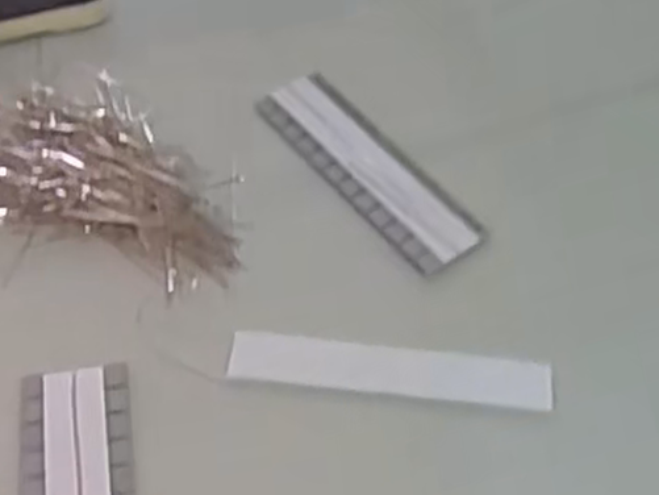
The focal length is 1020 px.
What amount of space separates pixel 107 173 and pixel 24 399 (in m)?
0.11

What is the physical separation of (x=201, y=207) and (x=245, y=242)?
0.083 ft

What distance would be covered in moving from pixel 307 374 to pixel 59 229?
0.13 m

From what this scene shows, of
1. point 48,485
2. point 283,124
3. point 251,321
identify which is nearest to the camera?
point 48,485

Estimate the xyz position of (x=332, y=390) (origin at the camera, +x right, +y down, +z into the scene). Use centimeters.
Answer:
(0.1, 5.5, 39.8)

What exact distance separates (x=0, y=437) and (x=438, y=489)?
0.16 meters

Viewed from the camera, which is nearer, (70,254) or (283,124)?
(70,254)

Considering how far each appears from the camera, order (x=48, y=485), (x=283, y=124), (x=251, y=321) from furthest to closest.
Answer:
1. (x=283, y=124)
2. (x=251, y=321)
3. (x=48, y=485)

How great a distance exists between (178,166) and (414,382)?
0.14 metres

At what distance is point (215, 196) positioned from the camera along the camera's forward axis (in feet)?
1.49

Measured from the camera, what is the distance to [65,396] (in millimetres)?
391

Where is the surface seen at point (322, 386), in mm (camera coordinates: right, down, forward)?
(-2, 53, 399)

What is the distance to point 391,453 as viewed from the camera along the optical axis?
0.39 meters

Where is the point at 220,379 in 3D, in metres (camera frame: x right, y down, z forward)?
(-0.042, 0.050, 0.397)

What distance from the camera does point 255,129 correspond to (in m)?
0.49

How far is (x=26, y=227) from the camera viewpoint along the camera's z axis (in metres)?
0.44

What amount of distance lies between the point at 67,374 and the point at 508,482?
6.70 inches

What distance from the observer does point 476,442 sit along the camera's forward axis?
39.1 centimetres

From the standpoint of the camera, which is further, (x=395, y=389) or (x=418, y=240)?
(x=418, y=240)

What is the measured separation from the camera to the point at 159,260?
428 mm

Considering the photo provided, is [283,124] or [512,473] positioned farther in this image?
[283,124]

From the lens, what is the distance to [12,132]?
46.6 cm

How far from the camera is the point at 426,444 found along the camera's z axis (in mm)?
390
